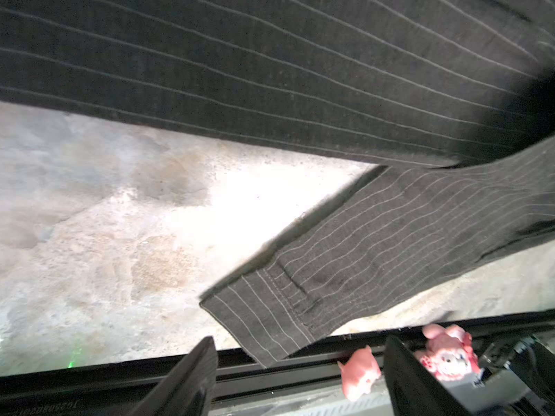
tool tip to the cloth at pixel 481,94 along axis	10.6 centimetres
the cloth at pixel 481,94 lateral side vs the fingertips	Right
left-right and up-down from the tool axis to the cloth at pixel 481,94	Right 12.1 centimetres / up 8.5 centimetres
